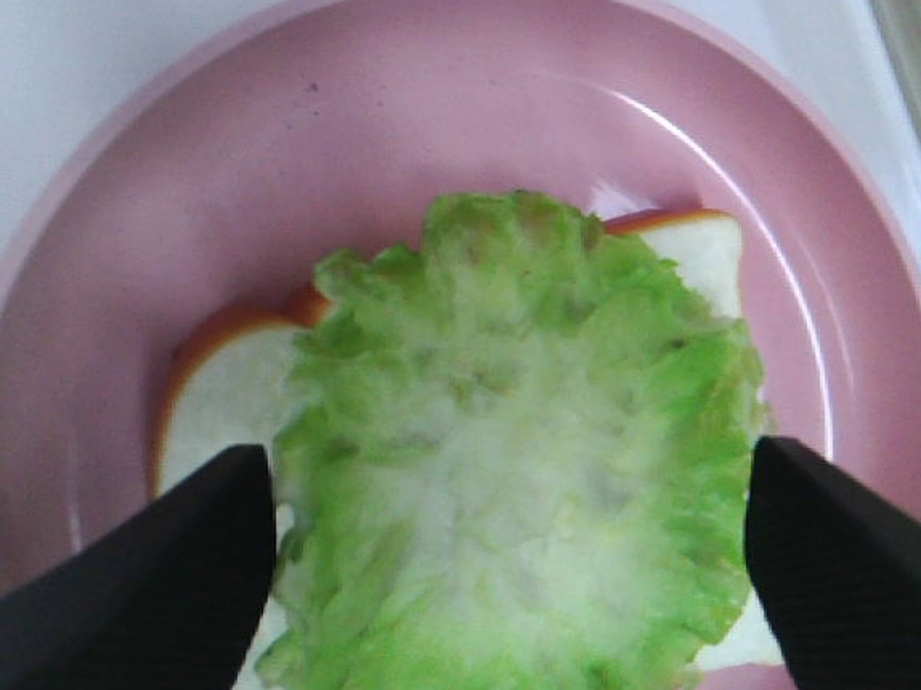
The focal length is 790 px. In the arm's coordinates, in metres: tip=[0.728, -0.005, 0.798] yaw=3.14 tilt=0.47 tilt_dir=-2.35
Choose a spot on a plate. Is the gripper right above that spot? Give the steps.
Plate: pixel (307, 135)
Spot straight below the gripper: (439, 441)
Gap right in the picture ≈ -0.024 m
Gap up in the picture ≈ 0.061 m
Picture right, in the arm's axes = (cos(yaw), sin(yaw)) = (cos(3.14), sin(3.14)) = (-1.000, 0.002)
Picture up, in the arm's axes = (-sin(yaw), cos(yaw)) = (-0.002, -1.000)
Move = gap right × picture right + gap up × picture up = -0.024 × (-1.000, 0.002) + 0.061 × (-0.002, -1.000) = (0.024, -0.061) m
Target = tip + move = (0.728, -0.005) + (0.024, -0.061) = (0.752, -0.066) m
Length of the move = √(0.024² + (-0.061)²) = 0.066 m
Lined up (within 0.02 m)? 0.066 ≥ 0.02, so no
